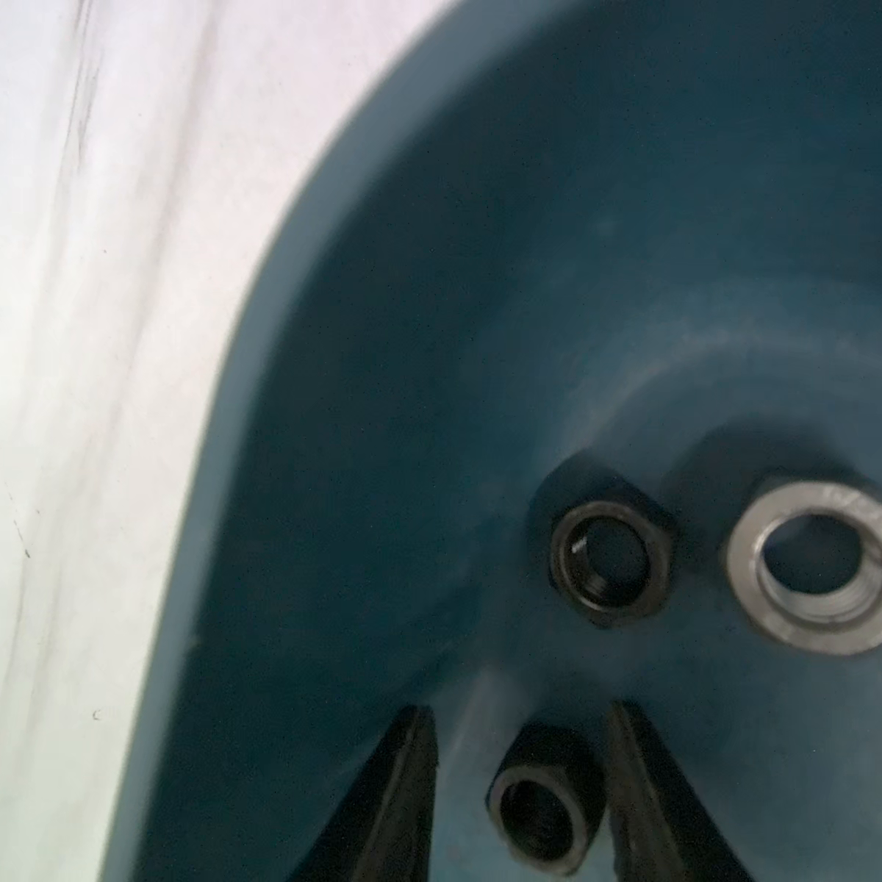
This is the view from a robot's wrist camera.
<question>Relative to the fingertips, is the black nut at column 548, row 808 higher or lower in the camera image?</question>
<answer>Lower</answer>
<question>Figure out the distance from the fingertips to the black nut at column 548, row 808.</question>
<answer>1.8 centimetres</answer>
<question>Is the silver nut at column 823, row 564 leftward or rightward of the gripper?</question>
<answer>Right</answer>
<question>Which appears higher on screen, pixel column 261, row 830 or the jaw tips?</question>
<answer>The jaw tips</answer>
